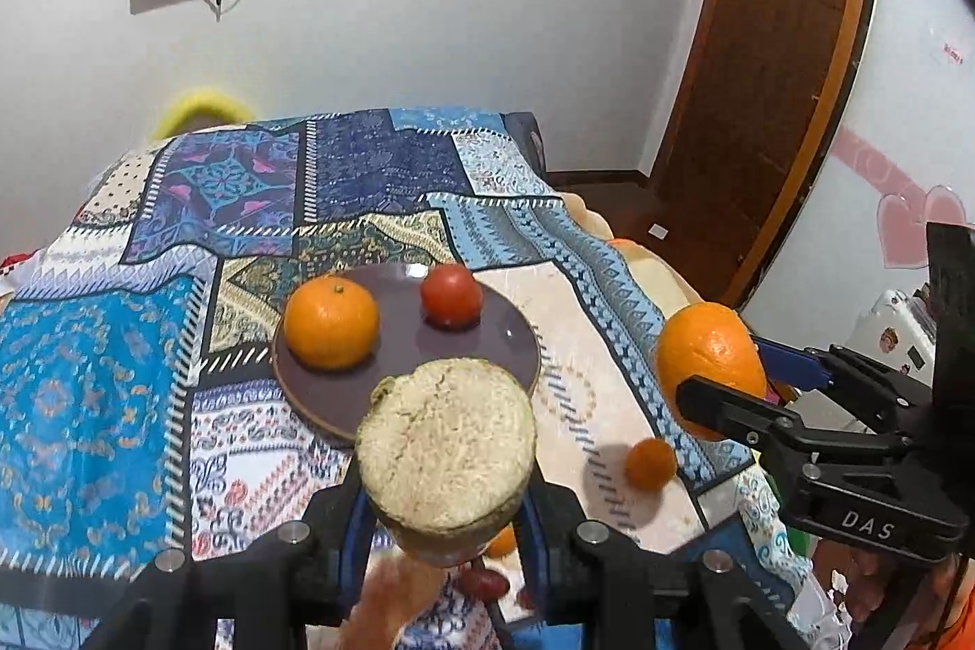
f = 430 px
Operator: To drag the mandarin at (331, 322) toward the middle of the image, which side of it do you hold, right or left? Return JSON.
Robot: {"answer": "right"}
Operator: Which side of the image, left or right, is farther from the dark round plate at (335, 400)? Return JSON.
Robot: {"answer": "right"}
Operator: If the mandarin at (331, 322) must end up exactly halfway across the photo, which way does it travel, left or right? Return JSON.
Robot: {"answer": "right"}
